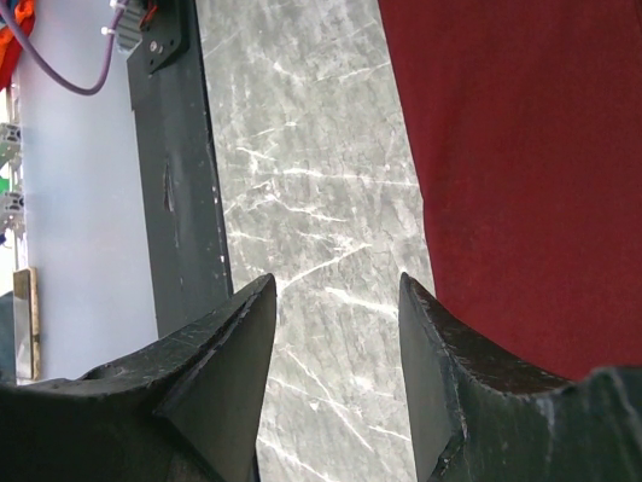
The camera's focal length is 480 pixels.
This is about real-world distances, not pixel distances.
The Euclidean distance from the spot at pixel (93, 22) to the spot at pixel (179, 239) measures 36.3 centimeters.
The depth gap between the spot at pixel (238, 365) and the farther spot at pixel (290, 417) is 24.9 centimeters.
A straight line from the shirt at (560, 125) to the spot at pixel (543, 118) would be 0.9 centimeters long.
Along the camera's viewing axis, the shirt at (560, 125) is 22.3 centimeters out.
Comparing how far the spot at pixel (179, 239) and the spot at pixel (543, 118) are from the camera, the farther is the spot at pixel (179, 239).
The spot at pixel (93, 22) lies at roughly 62.2 centimeters from the camera.
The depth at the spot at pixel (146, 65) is 50.6 centimeters.
